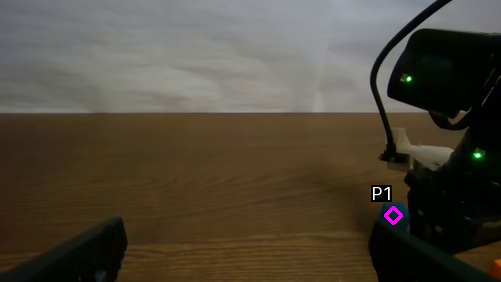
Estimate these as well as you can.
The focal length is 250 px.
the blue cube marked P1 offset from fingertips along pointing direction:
185 millimetres
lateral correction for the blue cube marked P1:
right: 176 millimetres
